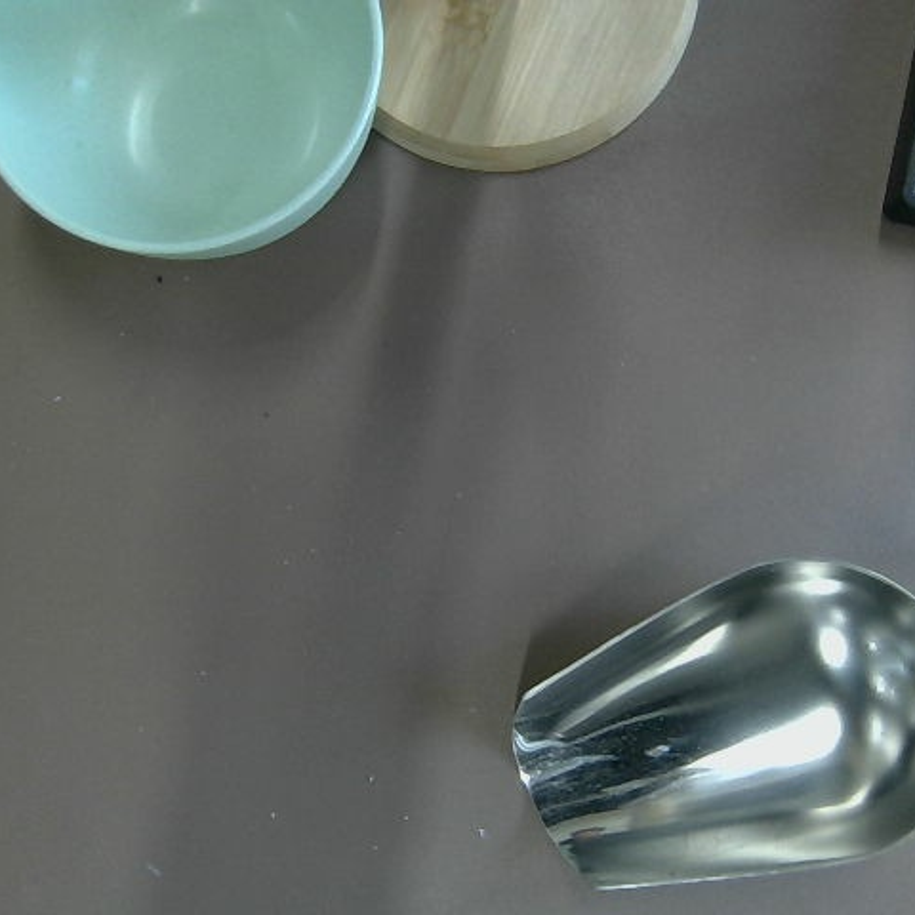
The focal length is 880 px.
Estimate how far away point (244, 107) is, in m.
0.331
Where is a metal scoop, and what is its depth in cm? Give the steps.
Pixel: (750, 725)
Edge pixels: (798, 561), (837, 862)
Size in the image = √((837 - 798)² + (862 - 561)²) = 304 px
Real size ≈ 9.9 cm
Depth = focal length × real size / size in the image = 880 × 9.9 / 304 = 28.7 cm
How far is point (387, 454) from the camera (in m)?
0.326
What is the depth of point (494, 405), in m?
0.327
